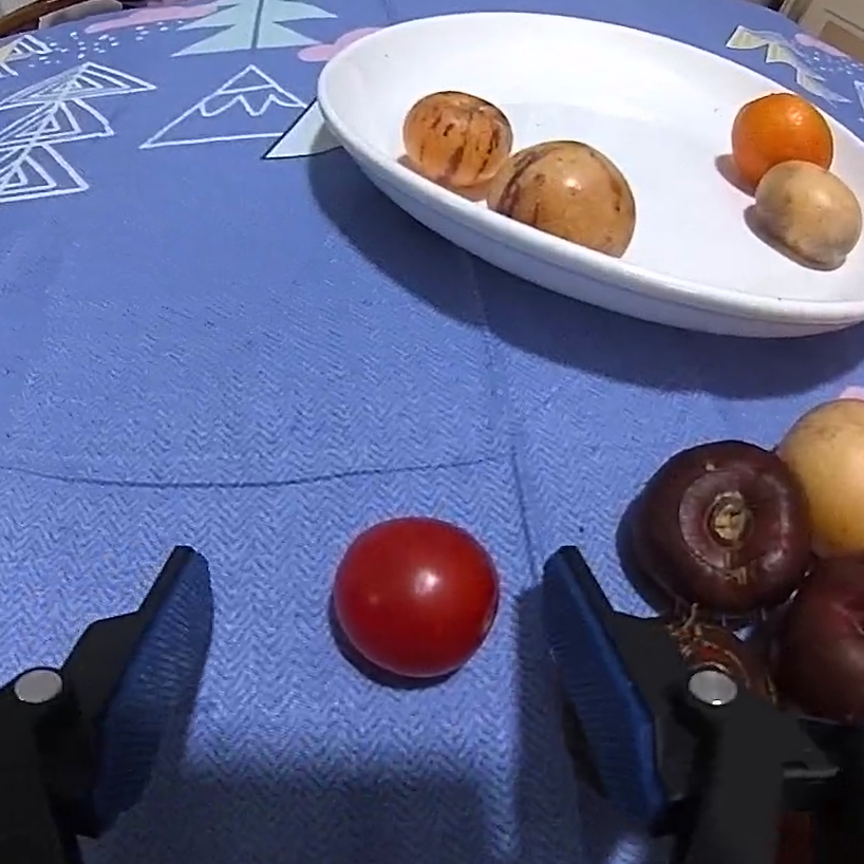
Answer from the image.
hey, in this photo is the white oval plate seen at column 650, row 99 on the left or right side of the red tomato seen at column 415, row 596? right
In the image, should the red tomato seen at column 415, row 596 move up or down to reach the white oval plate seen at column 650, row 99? up
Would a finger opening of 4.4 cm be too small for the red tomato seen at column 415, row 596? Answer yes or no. no
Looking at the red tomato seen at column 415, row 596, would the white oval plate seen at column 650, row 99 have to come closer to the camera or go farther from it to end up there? closer
